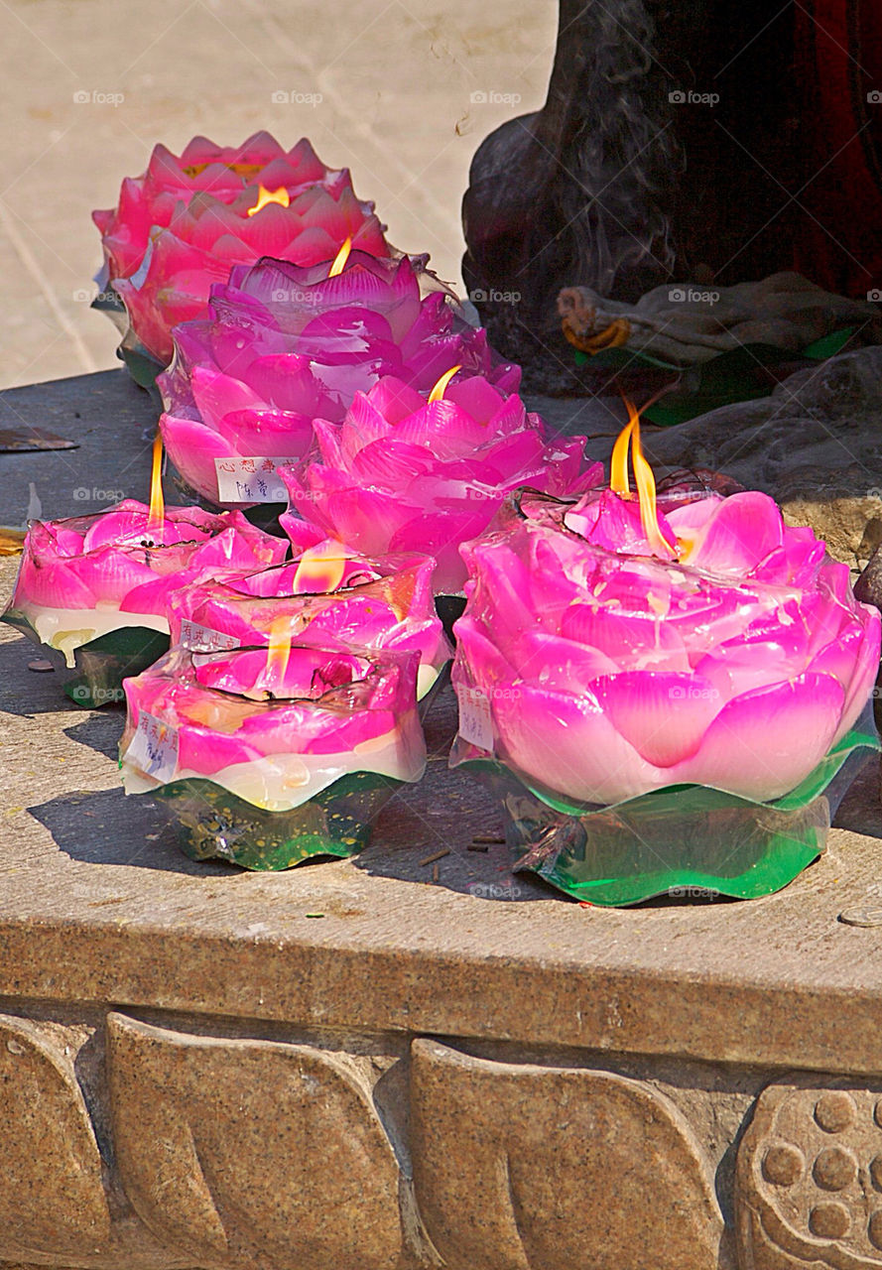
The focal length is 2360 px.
What distance separates the green wavy candle holder seen at (274, 830) from the camera? Give it in cm. No need to be exact. Digits only. 86
teleop here, will the pink wax petal seen at (768, 739) fit between the pads at 10 centimetres open? Reply YES or NO. YES
between the pink wax petal seen at (768, 739) and the lotus-shaped wax candle seen at (303, 362) which is further from camera lotus-shaped wax candle
